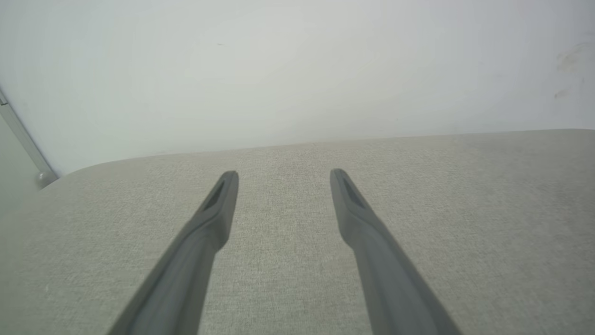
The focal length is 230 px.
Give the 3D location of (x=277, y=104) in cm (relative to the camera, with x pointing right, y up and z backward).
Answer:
(-4.7, 15.3, -55.6)

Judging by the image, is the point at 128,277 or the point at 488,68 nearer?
the point at 128,277

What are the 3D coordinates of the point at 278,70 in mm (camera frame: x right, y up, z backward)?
(-42, 218, -514)

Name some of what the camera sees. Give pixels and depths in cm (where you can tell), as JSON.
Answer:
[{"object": "pale wall", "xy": [296, 68], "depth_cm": 51.2}, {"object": "thin metal strip", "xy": [18, 136]}]

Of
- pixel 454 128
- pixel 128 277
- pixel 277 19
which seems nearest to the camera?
pixel 128 277

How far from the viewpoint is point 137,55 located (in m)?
0.49

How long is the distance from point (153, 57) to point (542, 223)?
69.1cm

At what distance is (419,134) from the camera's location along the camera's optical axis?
608 mm

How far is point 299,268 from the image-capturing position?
0.658ft

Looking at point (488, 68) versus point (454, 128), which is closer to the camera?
point (488, 68)

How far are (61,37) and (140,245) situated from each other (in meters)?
0.56

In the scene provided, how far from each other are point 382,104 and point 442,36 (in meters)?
0.18

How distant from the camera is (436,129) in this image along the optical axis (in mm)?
602

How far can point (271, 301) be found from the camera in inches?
7.07

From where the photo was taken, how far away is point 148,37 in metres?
0.47

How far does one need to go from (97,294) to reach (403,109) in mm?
630

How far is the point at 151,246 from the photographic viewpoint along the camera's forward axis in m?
0.23

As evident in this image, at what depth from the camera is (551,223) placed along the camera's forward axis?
0.22m
